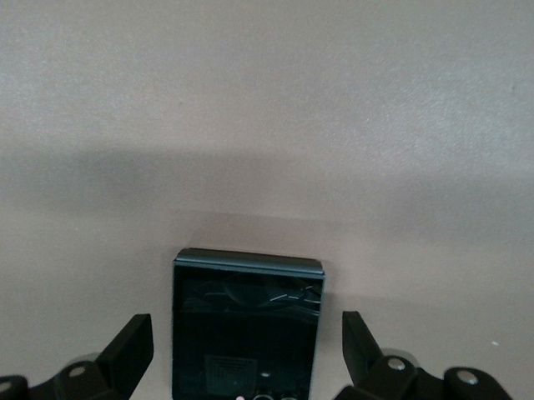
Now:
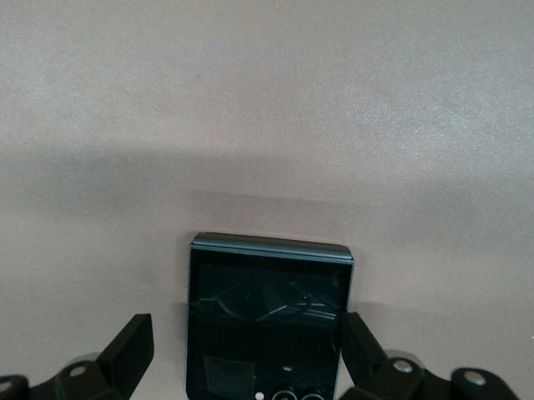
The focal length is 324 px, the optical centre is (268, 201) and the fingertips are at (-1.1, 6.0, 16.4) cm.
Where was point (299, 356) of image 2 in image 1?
[275, 363]
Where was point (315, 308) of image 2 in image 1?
[294, 312]
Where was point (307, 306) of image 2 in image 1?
[284, 313]
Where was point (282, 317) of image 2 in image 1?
[263, 321]
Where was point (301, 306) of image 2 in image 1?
[279, 313]
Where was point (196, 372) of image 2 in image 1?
[181, 377]
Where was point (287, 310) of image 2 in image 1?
[266, 318]
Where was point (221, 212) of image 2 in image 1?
[203, 230]
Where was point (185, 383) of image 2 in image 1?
[171, 388]
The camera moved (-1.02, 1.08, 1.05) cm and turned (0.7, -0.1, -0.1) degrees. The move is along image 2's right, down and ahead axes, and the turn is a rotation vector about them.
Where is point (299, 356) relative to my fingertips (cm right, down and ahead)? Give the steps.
In image 1: (275, 363)
Lens distortion: small
With the camera's turn undone = (275, 363) rotated by (-0.7, 0.1, 0.1) degrees = (275, 368)
Shift in x = 275 - 299 = -24 px
Pixels from centre = 275 - 268 = 7 px
Depth = (focal length * move right - pixels from centre * move ahead) / shift = (324 * (-1.02) - 7 * 1.05) / (-24) = (-330.48 - 7.35) / (-24) = -337.83 / (-24) = 14.1 cm
Right of the camera = (x - centre x) * depth / focal length = (299 - 268) * 14.1 / 324 = 1.3 cm
Down from the camera = (y - centre y) * depth / focal length = (356 - 201) * 14.1 / 324 = 6.7 cm
From the fingertips = (right, down, depth) - fingertips = (1.3, 6.7, 14.1) - (-1.1, 6.0, 16.4) = (2.4, 0.7, -2.3) cm
Between the fingers? maybe
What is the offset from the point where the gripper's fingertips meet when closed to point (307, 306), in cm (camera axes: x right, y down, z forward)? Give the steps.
In image 1: (284, 313)
Lens distortion: small
With the camera's turn undone = (284, 313) rotated by (-0.7, 0.1, 0.1) degrees = (284, 317)
Shift in x = 284 - 307 = -23 px
Pixels from centre = 284 - 268 = 16 px
Depth = (focal length * move right - pixels from centre * move ahead) / shift = (324 * (-1.02) - 16 * 1.05) / (-23) = (-330.48 - 16.8) / (-23) = -347.28 / (-23) = 15.1 cm
Right of the camera = (x - centre x) * depth / focal length = (307 - 268) * 15.1 / 324 = 1.8 cm
Down from the camera = (y - centre y) * depth / focal length = (306 - 201) * 15.1 / 324 = 4.9 cm
From the fingertips = (right, down, depth) - fingertips = (1.8, 4.9, 15.1) - (-1.1, 6.0, 16.4) = (2.9, -1.1, -1.3) cm
Between the fingers? maybe
